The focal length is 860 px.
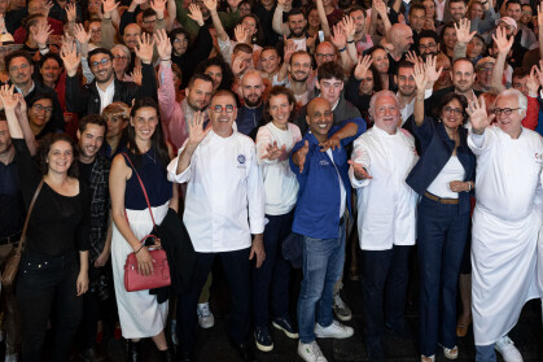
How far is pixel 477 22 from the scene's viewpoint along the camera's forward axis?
7.78 meters

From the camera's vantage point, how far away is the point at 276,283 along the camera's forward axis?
5.53 meters

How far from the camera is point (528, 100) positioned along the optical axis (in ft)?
17.8

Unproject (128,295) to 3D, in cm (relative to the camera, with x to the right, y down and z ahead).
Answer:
(-81, 65, 504)

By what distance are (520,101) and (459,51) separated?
1.85m

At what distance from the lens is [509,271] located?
4902mm

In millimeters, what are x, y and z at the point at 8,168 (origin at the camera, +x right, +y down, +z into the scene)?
(-1420, -74, 4803)

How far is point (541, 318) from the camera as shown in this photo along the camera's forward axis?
5691 mm

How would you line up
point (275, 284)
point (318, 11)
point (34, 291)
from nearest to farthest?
point (34, 291)
point (275, 284)
point (318, 11)

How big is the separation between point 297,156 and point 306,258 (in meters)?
0.64

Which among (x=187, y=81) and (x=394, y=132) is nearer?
(x=394, y=132)

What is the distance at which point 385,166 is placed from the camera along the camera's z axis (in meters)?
5.00

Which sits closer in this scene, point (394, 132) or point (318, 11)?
point (394, 132)

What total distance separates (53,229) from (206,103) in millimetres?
1227

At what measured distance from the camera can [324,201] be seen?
510 centimetres

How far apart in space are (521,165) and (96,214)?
2.40m

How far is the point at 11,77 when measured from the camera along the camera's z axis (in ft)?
18.9

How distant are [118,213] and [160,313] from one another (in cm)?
69

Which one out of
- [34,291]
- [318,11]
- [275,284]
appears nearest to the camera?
[34,291]

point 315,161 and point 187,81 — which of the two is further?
point 187,81

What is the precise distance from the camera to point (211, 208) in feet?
16.4

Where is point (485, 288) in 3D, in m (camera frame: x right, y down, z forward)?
(1.24, 0.63, 4.93)

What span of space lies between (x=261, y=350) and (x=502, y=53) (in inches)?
98.6
